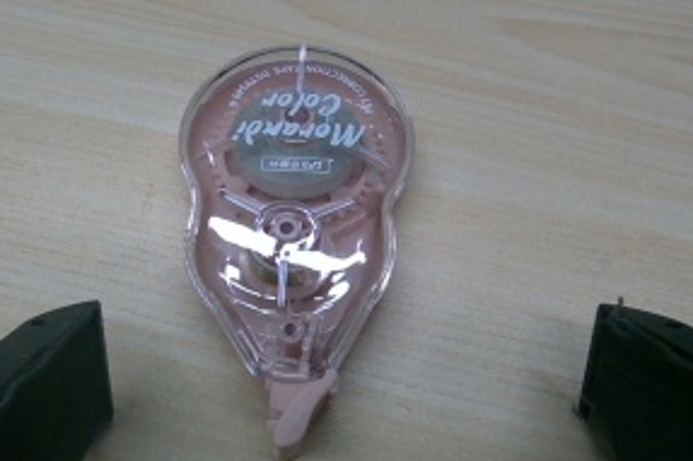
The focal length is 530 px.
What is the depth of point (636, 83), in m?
0.14
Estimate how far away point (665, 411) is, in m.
0.07
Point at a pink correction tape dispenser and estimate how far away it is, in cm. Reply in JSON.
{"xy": [298, 129], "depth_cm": 11.5}
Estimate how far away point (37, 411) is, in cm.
6.5
